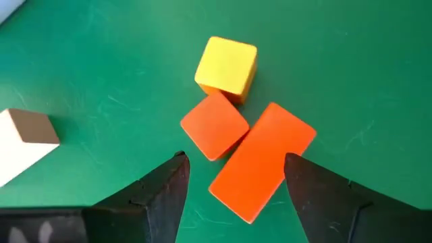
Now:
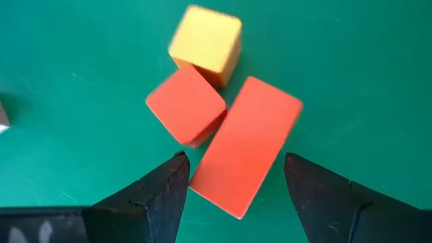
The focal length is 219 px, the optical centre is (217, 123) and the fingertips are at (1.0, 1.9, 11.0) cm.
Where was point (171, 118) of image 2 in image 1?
[202, 138]
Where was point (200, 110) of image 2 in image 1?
[225, 129]
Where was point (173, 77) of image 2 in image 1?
[203, 103]
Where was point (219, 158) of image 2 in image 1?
[237, 168]
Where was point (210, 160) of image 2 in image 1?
[229, 170]
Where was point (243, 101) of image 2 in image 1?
[264, 124]
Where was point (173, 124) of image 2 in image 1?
[203, 143]
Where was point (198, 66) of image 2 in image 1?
[222, 90]
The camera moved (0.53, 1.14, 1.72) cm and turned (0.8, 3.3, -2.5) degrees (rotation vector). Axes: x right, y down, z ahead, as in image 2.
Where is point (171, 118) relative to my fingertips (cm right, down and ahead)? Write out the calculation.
Match in image 1: (202, 138)
Lens distortion: small
Without the rotation = (202, 138) rotated by (-0.8, -3.3, 2.5) degrees = (189, 140)
Parallax in y = 140 - 118 = 22 px
Pixels from centre = 140 - 123 = 17 px
Depth = (focal length × move down - pixels from centre × move ahead) / parallax = (219 × 1.14 - 17 × 1.72) / 22 = (249.66 - 29.24) / 22 = 220.42 / 22 = 10.0 cm
Right of the camera = (x - centre x) × depth / focal length = (171 - 217) × 10.0 / 219 = -2.1 cm
Down from the camera = (y - centre y) × depth / focal length = (118 - 123) × 10.0 / 219 = -0.2 cm
Offset = (right, down, depth) - fingertips = (-2.1, -0.2, 10.0) - (1.0, 1.9, 11.0) = (-3.1, -2.1, -1.0) cm
Between the fingers? no
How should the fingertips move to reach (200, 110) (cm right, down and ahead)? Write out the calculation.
Match in image 1: (225, 129)
Lens distortion: small
Without the rotation = (225, 129) rotated by (-0.8, -3.3, 2.5) degrees = (212, 132)
Parallax in y = 132 - 110 = 22 px
Pixels from centre = 132 - 123 = 9 px
Depth = (focal length × move down - pixels from centre × move ahead) / parallax = (219 × 1.14 - 9 × 1.72) / 22 = (249.66 - 15.48) / 22 = 234.18 / 22 = 10.6 cm
Right of the camera = (x - centre x) × depth / focal length = (200 - 217) × 10.6 / 219 = -0.8 cm
Down from the camera = (y - centre y) × depth / focal length = (110 - 123) × 10.6 / 219 = -0.6 cm
Offset = (right, down, depth) - fingertips = (-0.8, -0.6, 10.6) - (1.0, 1.9, 11.0) = (-1.8, -2.5, -0.4) cm
Between the fingers? no
